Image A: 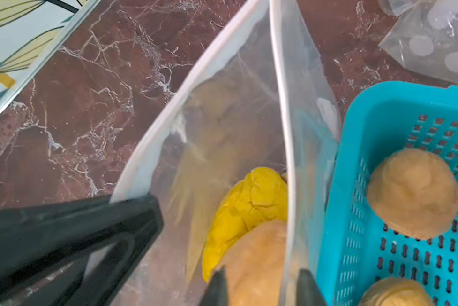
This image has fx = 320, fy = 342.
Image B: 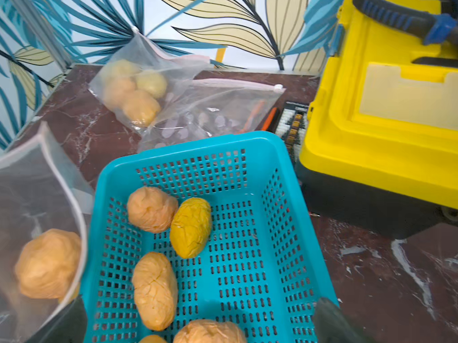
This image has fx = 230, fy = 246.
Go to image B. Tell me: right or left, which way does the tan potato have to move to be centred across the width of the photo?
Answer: right
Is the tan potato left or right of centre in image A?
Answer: right
